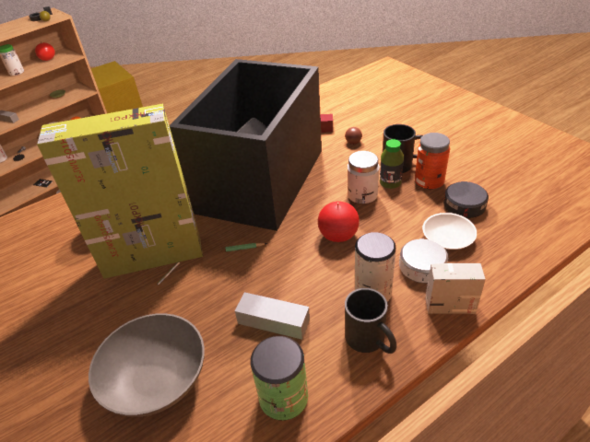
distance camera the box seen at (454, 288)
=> 31.1 in
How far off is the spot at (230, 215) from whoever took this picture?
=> 40.7 in
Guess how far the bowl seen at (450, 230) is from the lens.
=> 38.5 in
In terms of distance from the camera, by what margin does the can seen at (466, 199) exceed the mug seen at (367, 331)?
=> 9.7 in
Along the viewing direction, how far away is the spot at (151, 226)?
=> 35.4 in
